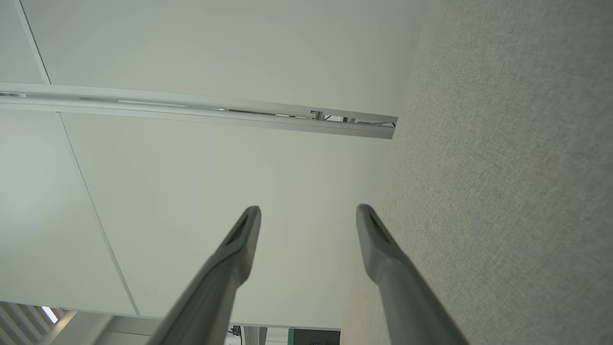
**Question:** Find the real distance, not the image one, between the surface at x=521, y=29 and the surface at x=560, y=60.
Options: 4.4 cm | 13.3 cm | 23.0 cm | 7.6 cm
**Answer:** 4.4 cm

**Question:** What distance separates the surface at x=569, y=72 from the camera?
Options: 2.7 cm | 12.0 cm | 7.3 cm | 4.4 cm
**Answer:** 12.0 cm

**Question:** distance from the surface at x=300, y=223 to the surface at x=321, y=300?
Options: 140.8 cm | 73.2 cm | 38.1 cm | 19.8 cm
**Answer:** 38.1 cm

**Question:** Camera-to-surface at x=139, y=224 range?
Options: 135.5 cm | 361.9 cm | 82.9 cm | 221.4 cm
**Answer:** 82.9 cm

